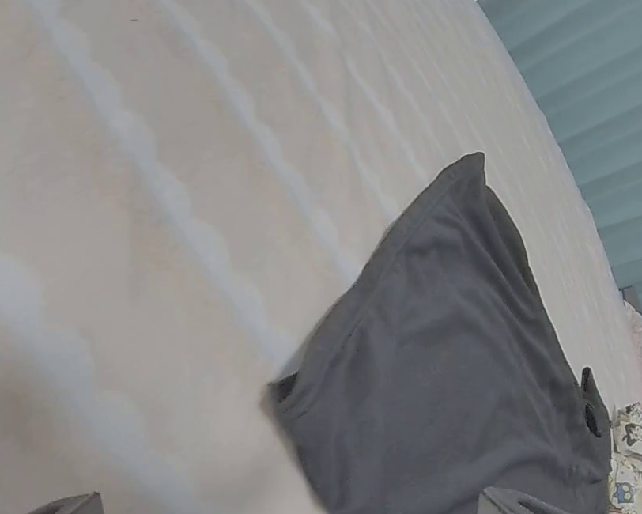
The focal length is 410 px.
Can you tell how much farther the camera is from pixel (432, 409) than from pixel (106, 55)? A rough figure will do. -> About 8 cm
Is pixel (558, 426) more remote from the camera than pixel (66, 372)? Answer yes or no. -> Yes
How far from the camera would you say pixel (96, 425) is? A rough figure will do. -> About 12 cm
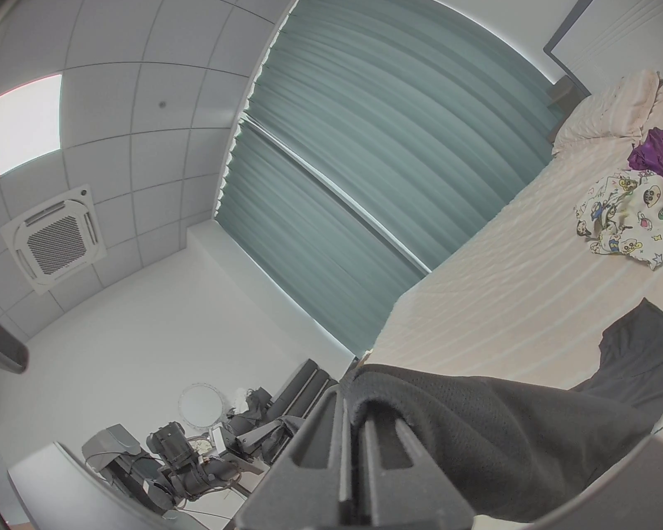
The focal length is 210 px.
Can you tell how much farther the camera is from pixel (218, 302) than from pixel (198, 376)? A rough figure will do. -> About 63 cm
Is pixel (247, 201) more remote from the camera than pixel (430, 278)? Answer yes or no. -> Yes
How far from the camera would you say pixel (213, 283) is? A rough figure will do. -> About 279 cm
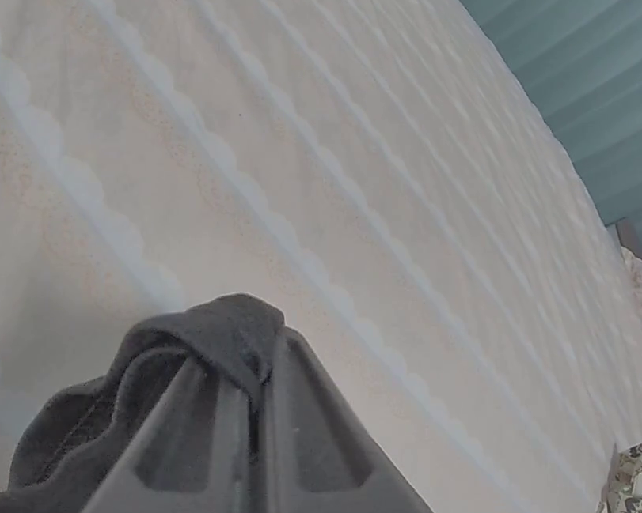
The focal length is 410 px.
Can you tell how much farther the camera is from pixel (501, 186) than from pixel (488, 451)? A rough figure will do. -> About 20 cm
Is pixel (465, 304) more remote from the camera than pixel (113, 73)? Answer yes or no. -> Yes
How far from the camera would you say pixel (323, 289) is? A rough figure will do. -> About 25 cm
